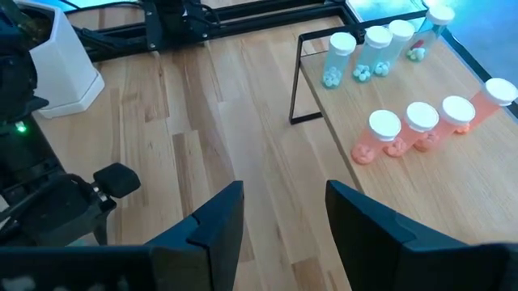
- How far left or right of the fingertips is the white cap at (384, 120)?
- right: 8.8 centimetres
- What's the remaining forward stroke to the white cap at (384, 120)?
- around 11.5 centimetres
